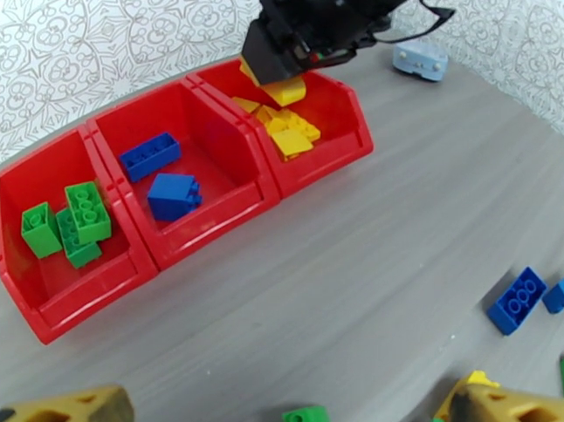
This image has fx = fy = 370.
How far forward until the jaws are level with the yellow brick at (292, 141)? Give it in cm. 30.2 cm
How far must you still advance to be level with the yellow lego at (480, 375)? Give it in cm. 8.9 cm
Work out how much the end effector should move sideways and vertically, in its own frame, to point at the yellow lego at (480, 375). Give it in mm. Right by 140 mm, then down by 104 mm
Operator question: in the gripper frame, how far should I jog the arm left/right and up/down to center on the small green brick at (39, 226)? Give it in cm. Left by 23.1 cm, then down by 3.8 cm
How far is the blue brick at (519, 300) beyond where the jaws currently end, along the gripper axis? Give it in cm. 14.9 cm
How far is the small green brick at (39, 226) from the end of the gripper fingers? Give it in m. 0.310 m
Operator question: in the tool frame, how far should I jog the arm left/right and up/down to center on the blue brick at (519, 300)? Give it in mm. Right by 206 mm, then down by 85 mm
